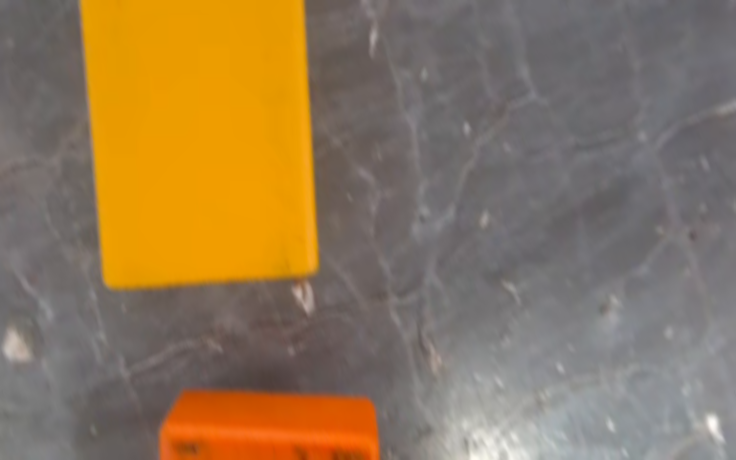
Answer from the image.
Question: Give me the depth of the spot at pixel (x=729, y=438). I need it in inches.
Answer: 4.5 inches.

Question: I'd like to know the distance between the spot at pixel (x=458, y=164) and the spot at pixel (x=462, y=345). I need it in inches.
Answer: 1.1 inches.

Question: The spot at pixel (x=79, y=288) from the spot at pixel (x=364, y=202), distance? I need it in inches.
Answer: 1.9 inches.

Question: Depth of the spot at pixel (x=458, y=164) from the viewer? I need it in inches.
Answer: 4.1 inches.

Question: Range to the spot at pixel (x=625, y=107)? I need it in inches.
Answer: 4.2 inches.

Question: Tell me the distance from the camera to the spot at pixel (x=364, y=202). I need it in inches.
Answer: 4.1 inches.

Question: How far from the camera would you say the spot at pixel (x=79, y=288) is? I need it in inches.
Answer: 3.8 inches.

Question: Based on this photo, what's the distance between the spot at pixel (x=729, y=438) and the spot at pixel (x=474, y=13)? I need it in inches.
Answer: 3.0 inches.

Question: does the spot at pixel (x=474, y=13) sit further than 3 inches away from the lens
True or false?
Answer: True.

